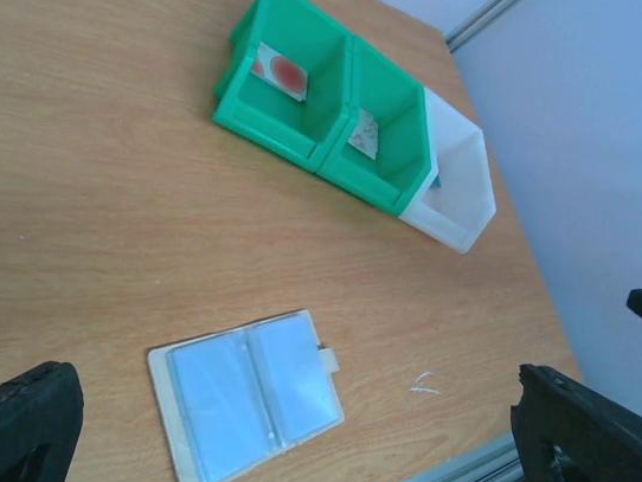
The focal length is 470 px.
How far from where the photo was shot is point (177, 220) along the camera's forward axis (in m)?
0.387

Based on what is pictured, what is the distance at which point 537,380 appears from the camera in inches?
3.47

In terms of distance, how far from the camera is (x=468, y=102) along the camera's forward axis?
2.852 ft

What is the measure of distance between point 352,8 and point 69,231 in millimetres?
589

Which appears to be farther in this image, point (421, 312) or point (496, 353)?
point (496, 353)

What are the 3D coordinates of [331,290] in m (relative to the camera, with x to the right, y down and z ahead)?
(0.010, 0.050, 0.469)

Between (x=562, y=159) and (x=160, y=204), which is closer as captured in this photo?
(x=160, y=204)

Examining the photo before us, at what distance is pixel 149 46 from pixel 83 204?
19.1 cm

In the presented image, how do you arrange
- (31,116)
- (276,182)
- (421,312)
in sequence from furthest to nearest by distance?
1. (421,312)
2. (276,182)
3. (31,116)

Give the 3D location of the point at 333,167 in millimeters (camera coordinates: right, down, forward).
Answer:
(12, -77, 483)

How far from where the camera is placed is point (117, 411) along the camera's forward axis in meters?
0.305

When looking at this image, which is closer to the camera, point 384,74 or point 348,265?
point 348,265

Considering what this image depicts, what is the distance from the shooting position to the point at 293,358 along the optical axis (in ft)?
1.306

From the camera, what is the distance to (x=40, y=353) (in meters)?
0.288

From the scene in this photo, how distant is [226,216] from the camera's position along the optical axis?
0.422 meters

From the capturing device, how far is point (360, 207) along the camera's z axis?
1.795 feet

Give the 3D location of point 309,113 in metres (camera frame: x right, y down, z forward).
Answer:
(-0.013, -0.145, 0.522)

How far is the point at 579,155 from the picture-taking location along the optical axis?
773mm

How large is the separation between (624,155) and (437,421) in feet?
1.716

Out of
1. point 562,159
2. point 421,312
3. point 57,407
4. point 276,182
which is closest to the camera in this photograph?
point 57,407

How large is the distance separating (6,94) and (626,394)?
0.873 meters

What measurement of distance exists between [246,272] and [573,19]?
0.733 meters

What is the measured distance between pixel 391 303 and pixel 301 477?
0.210 metres
